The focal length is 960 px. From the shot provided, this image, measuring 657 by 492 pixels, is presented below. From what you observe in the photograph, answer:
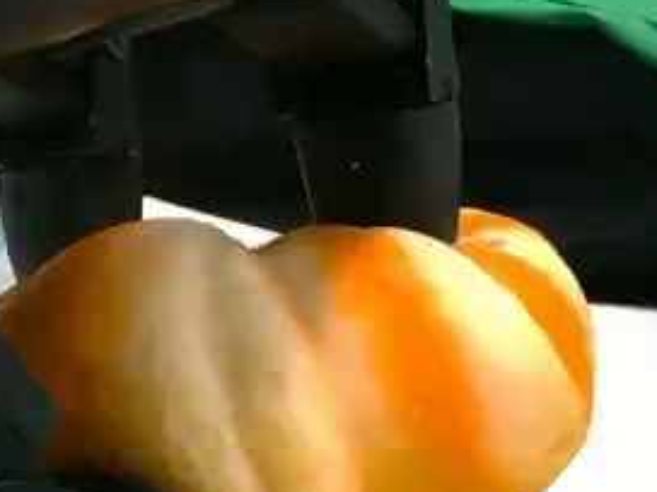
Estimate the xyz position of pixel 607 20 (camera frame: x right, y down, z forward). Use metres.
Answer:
(0.179, -0.146, 0.612)

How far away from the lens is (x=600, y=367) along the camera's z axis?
1.328ft

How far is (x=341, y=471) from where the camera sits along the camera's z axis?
4.48 inches

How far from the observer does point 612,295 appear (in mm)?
655

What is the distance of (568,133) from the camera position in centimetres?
63.1

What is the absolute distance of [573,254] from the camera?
65.1cm

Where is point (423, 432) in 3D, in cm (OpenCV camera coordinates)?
(1.2, 2.3, 11.7)

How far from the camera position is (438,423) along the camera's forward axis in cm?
11.7

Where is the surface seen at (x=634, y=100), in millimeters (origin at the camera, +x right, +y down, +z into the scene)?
(198, -96, 620)

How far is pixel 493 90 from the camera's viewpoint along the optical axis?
624mm

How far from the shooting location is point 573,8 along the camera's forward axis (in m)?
0.614

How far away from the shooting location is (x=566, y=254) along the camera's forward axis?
65.1cm

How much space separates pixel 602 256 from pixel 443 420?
55.9 cm
